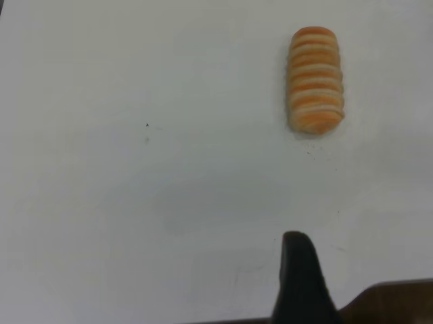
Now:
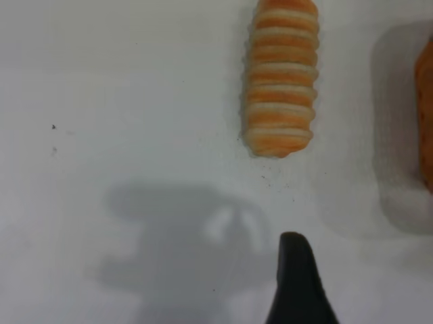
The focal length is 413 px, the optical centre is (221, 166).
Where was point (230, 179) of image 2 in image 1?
[282, 155]
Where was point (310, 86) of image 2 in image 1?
[337, 79]
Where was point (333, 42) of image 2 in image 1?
[352, 64]
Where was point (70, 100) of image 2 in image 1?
[161, 108]
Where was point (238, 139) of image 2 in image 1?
[286, 128]
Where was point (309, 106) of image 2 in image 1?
[338, 92]
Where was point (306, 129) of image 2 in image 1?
[339, 108]
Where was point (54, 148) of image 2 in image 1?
[150, 137]
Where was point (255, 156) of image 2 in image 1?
[300, 138]
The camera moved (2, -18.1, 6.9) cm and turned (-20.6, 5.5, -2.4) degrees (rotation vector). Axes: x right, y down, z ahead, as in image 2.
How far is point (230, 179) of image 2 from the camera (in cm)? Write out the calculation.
In image 1: (282, 155)
Lens distortion: small
Without the rotation = (282, 155) rotated by (20.6, -5.5, 2.4) degrees = (248, 1)
Shift in y = 1 - 179 = -178 px
Pixels from centre = 1 - 166 = -165 px
Depth = (focal length * move down - pixels from centre * move ahead) / shift = (413 * (-18.1) - (-165) * 6.9) / (-178) = (-7475.3 - (-1138.5)) / (-178) = -6336.8 / (-178) = 35.6 cm
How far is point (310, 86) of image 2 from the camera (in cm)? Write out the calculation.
In image 1: (337, 79)
Lens distortion: small
Without the rotation = (337, 79) rotated by (20.6, -5.5, 2.4) degrees = (317, -87)
Shift in y = -87 - 86 = -173 px
Pixels from centre = -87 - 166 = -253 px
Depth = (focal length * move down - pixels from centre * move ahead) / shift = (413 * (-18.1) - (-253) * 6.9) / (-173) = (-7475.3 - (-1745.7)) / (-173) = -5729.6 / (-173) = 33.1 cm
